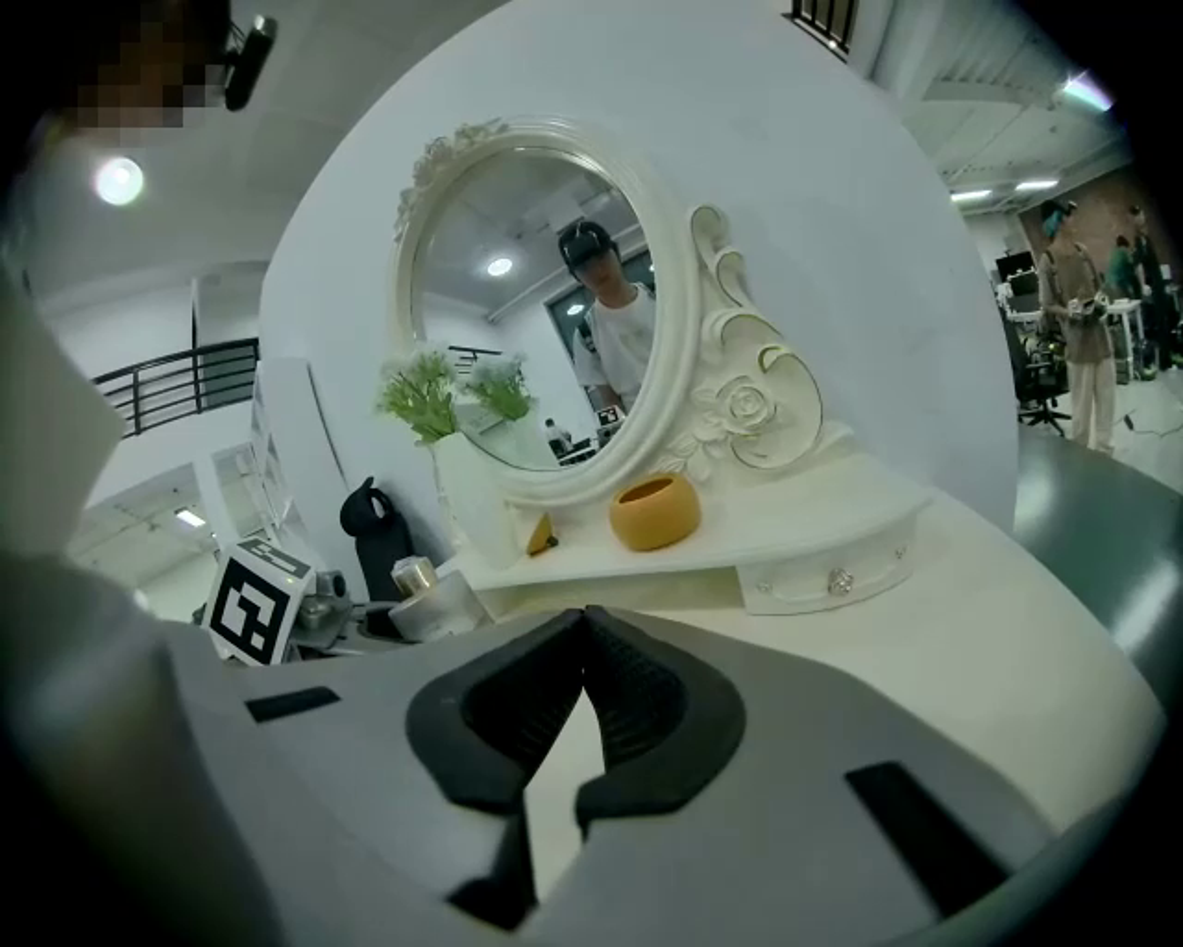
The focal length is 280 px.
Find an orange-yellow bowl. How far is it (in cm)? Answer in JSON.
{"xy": [657, 511], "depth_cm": 26.4}
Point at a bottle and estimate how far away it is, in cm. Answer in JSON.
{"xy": [420, 596], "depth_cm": 16.9}
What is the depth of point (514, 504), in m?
0.43
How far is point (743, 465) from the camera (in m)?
0.30
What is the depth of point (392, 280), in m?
0.41
